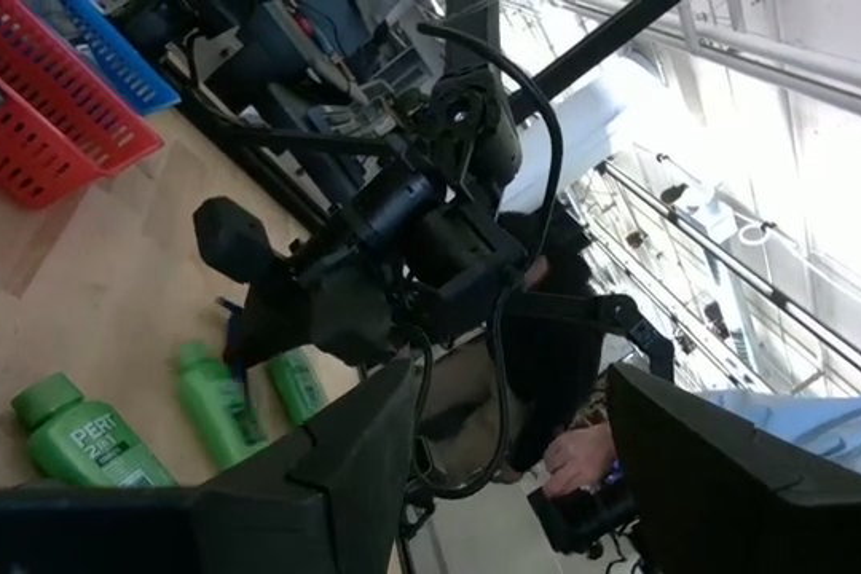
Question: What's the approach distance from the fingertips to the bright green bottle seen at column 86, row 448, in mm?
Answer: ~101 mm

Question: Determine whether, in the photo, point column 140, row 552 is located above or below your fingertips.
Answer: Below

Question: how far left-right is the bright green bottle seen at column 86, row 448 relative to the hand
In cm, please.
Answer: Left: 18.6 cm

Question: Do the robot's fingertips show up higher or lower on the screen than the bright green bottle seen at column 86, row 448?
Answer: Higher

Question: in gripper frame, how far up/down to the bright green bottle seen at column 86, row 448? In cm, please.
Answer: Down: 9.4 cm

